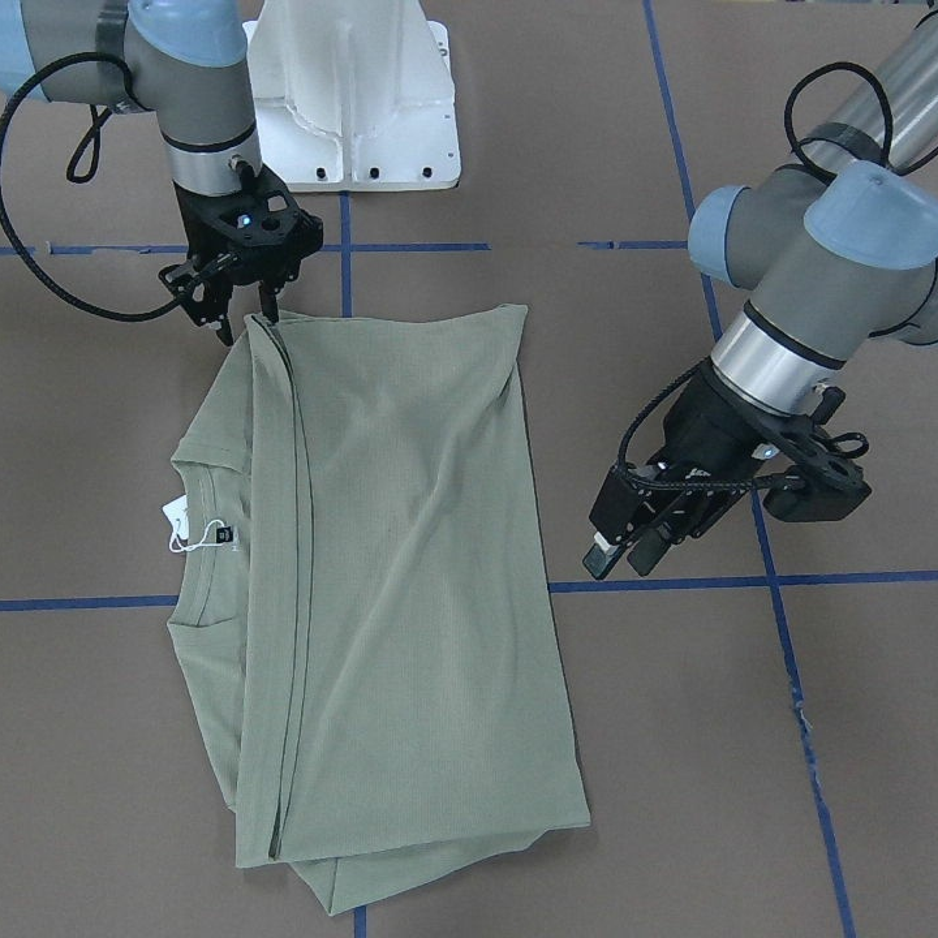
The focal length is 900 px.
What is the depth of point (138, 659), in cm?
80.4
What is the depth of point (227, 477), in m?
0.88
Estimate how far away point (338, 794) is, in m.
0.76
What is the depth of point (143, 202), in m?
1.02
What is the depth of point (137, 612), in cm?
81.7
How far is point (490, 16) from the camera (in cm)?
117.0
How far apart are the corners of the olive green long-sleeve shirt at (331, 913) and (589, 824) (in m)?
0.22
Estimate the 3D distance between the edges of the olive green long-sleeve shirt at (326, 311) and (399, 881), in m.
0.55
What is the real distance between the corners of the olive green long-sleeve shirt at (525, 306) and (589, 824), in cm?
50.8
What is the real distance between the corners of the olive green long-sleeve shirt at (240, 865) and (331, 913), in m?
0.08
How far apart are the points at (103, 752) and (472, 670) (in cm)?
32.5
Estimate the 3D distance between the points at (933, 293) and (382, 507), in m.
0.49
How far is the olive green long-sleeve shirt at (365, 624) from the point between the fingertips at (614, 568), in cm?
23.2
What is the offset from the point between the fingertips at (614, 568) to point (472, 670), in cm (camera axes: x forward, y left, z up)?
8.6, 10.7, -9.9
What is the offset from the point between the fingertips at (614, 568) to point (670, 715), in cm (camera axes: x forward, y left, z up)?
9.2, -7.1, -14.1
